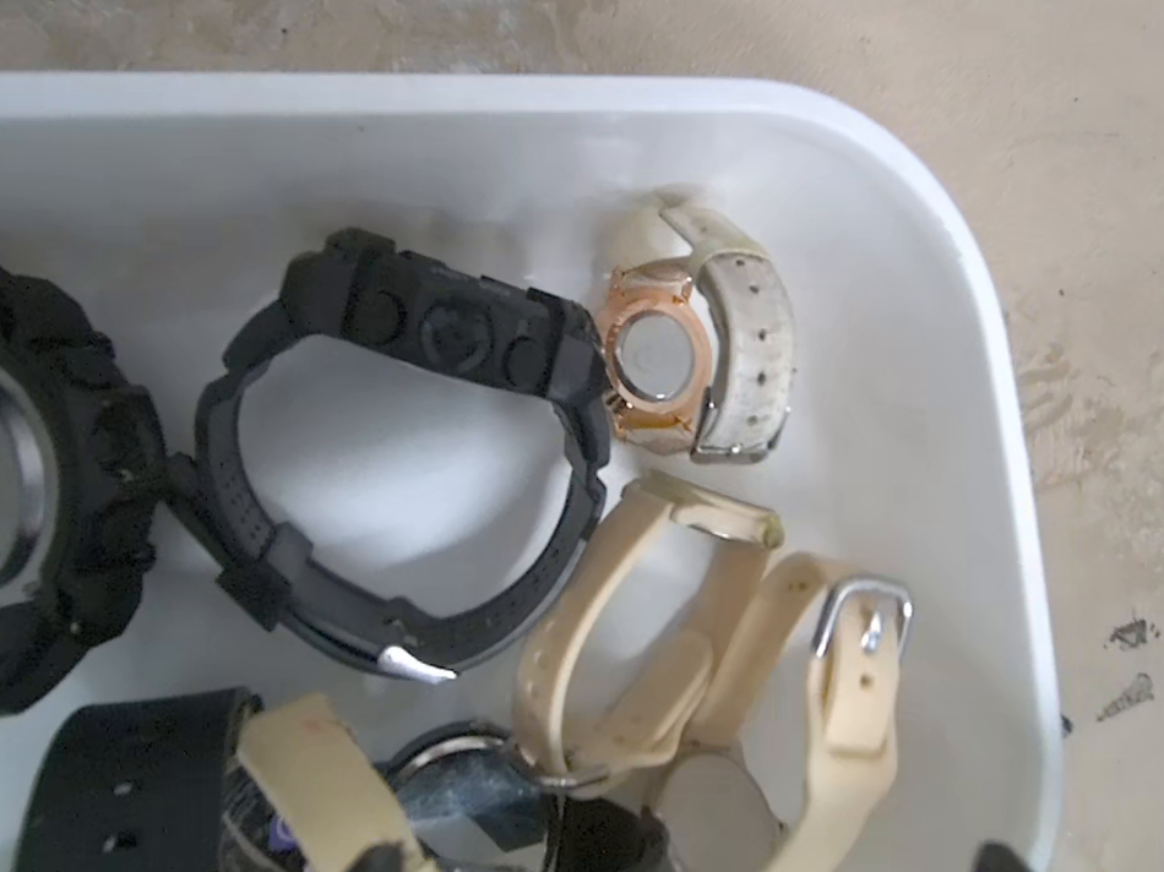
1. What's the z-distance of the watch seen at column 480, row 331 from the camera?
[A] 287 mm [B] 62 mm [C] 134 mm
C
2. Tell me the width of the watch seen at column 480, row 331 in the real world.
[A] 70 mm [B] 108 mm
A
